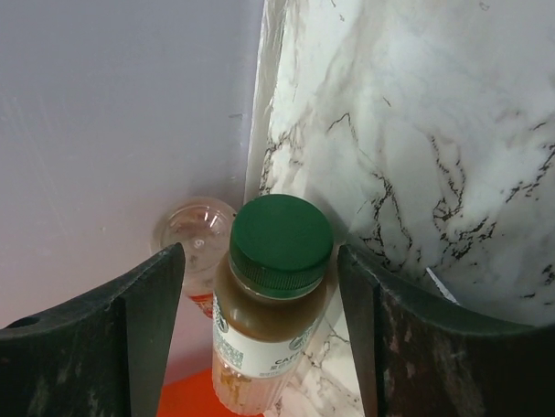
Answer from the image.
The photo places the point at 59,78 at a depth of 5.8 inches.
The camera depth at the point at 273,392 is 8.4 inches.
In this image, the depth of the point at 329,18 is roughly 4.8 inches.
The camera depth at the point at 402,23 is 3.8 inches.
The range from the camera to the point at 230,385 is 8.1 inches.
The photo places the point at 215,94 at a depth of 7.5 inches.
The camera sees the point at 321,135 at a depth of 5.7 inches.
